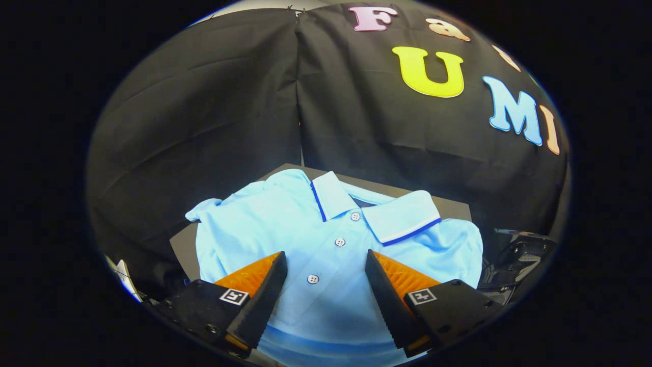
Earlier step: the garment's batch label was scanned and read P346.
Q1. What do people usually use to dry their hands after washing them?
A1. A towel

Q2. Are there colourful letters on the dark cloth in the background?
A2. Yes, there are.

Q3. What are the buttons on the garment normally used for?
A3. They are used to fasten the front opening closed.

Q4. In this image, is the surface at x=375, y=84 over 110cm away from the camera? (Y/N)
A4. N

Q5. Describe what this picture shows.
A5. A two-fingered gripper with orange tips is held over a light blue polo shirt, with colourful letters on a black cloth behind it.

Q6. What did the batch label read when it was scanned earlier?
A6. P346

